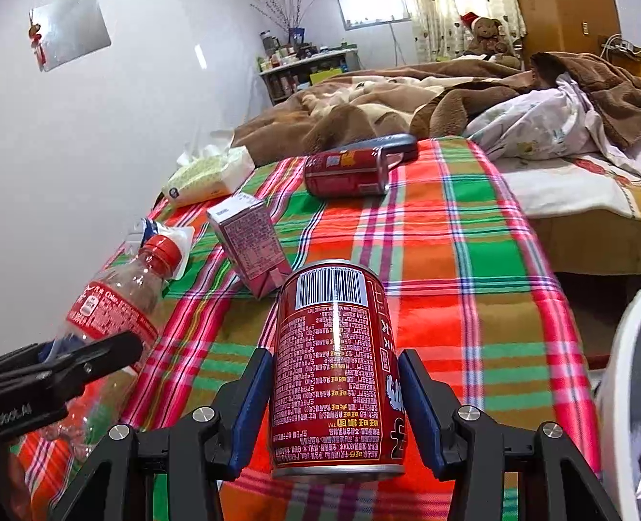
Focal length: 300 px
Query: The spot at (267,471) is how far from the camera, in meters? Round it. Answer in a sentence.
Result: Along the camera's viewing axis, the spot at (267,471) is 0.13 meters out.
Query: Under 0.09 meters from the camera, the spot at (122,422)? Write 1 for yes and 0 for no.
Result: 0
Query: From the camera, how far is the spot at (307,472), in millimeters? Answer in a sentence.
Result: The camera is separated from the spot at (307,472) by 72 millimeters.
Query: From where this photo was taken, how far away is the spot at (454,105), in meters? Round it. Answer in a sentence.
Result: Seen from the camera, the spot at (454,105) lies at a depth of 0.47 meters.
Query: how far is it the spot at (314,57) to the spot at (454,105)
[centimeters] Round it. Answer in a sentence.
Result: The vector from the spot at (314,57) to the spot at (454,105) has a length of 190 centimeters.
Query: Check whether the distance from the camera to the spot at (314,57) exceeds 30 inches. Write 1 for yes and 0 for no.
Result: 1
